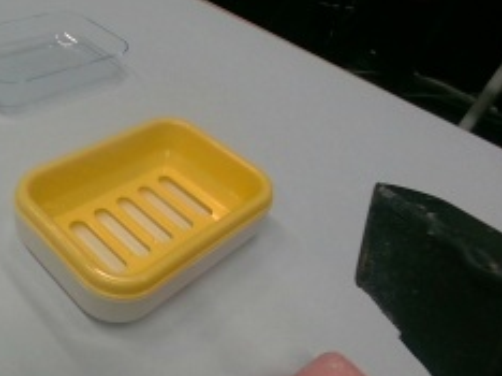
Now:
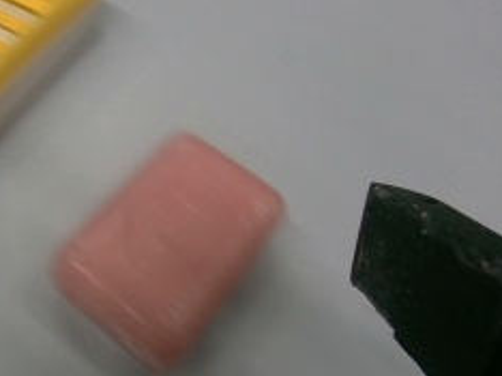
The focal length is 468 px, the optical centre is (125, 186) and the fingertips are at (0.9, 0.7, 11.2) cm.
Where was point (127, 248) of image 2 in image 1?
out of view
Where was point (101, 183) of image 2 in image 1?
[241, 371]
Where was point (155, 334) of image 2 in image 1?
out of view
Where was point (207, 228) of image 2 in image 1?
out of view
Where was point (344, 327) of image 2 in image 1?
out of view
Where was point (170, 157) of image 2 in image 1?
[320, 371]
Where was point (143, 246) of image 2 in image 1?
out of view
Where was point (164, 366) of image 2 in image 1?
out of view
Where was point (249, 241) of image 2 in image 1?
out of view
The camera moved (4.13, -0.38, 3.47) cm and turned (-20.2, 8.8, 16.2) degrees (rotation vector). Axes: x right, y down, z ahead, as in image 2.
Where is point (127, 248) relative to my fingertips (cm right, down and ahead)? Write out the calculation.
In image 1: out of view, so can't triangulate
Depth ≈ 15.4 cm
Right of the camera = (x − centre x) × depth ÷ focal length = (127 − 125) × 15.4 ÷ 468 = 0.1 cm
Down from the camera = (y − centre y) × depth ÷ focal length = (248 − 186) × 15.4 ÷ 468 = 2.0 cm
Offset = (right, down, depth) − fingertips = (0.1, 2.0, 15.4) − (0.9, 0.7, 11.2) = (-0.8, 1.3, 4.2) cm
Between the fingers? no
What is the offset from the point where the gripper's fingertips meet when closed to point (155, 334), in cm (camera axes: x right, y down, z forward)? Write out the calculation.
In image 1: out of view, so can't triangulate
Depth ≈ 14.3 cm
Right of the camera = (x − centre x) × depth ÷ focal length = (155 − 125) × 14.3 ÷ 468 = 0.9 cm
Down from the camera = (y − centre y) × depth ÷ focal length = (334 − 186) × 14.3 ÷ 468 = 4.5 cm
Offset = (right, down, depth) − fingertips = (0.9, 4.5, 14.3) − (0.9, 0.7, 11.2) = (0.0, 3.8, 3.1) cm
Between the fingers? no
